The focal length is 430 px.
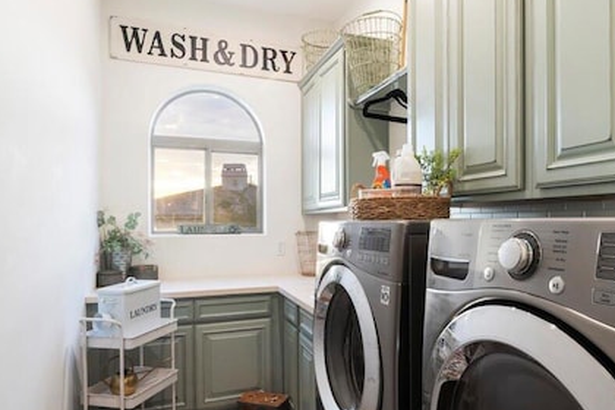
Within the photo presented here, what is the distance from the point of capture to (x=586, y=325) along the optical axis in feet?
1.83

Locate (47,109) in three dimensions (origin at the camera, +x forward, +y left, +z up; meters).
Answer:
(1.81, 1.00, 0.37)

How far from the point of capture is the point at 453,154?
139 cm

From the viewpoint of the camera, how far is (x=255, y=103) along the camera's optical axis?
345cm

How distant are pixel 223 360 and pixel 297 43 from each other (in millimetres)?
2424

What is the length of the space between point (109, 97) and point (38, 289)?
1.87 m

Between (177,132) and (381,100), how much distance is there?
5.71 feet

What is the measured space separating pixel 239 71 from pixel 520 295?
121 inches

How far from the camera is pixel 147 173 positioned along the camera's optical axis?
3252 mm

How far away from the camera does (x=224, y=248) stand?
11.1 ft

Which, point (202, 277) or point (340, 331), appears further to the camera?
point (202, 277)

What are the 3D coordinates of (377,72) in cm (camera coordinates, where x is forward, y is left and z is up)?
(236, -39, 73)

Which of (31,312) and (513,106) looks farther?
(31,312)

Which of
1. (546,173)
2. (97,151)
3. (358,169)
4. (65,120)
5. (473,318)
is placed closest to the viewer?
(473,318)

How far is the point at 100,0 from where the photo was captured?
3099 mm

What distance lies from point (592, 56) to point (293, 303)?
6.47ft

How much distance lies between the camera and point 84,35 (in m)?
2.50

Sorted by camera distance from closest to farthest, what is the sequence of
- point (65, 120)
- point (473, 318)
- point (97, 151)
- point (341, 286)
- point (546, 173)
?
point (473, 318), point (546, 173), point (341, 286), point (65, 120), point (97, 151)

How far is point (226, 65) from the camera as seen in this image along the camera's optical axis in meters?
3.37

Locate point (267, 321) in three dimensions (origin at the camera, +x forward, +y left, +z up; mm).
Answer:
(2849, 245, -750)

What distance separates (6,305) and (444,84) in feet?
5.04

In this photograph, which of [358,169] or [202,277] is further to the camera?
[202,277]

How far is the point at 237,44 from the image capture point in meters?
3.39
